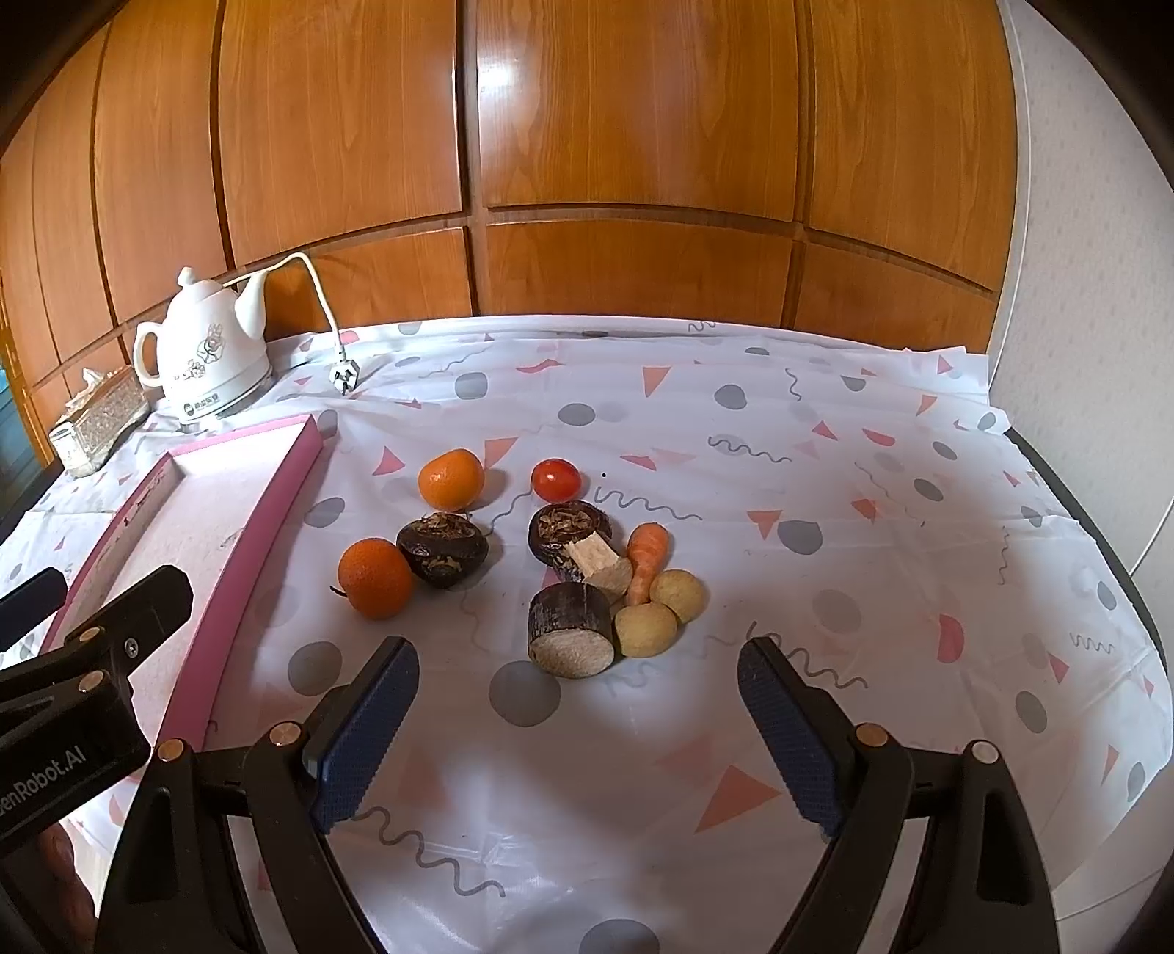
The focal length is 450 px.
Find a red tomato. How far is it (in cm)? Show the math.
Position in the image: (556, 481)
Opposite edges: (531, 481), (581, 481)
Span in pixels = 581 − 531 = 50 px
Actual span ≈ 3.0 cm
Distance from the camera = focal length × actual span ÷ span in pixels = 450 × 3.0 ÷ 50 = 27.0 cm
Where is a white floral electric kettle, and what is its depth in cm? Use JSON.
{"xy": [213, 359], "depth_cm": 36.6}
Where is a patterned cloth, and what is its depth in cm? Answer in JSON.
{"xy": [858, 514], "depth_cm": 26.8}
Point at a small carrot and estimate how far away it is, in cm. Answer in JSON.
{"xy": [650, 538], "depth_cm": 23.4}
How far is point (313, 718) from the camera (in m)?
0.072
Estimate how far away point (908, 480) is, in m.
0.302
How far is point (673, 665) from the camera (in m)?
0.190
